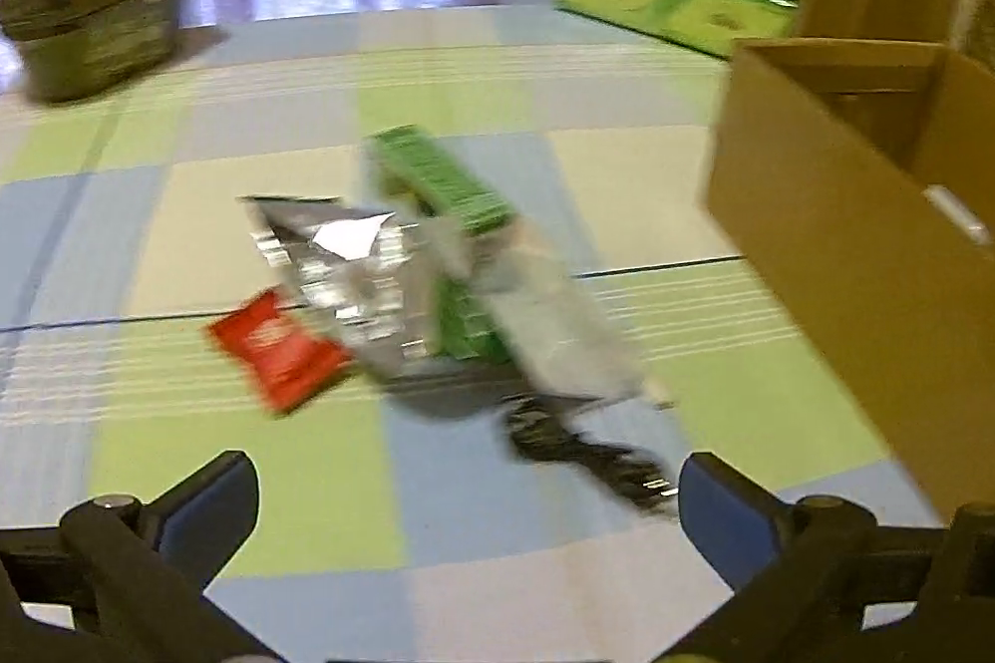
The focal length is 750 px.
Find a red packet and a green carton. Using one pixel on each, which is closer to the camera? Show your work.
Red packet: at (276, 349), depth ≈ 36.6 cm
Green carton: at (441, 179), depth ≈ 41.8 cm
Compare the depths: 36.6 < 41.8
Answer: red packet
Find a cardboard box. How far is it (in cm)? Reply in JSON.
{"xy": [876, 264], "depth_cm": 33.2}
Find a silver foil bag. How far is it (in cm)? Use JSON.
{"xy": [351, 269], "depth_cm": 38.9}
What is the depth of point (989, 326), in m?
0.262
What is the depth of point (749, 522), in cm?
10.6
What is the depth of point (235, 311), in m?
0.385
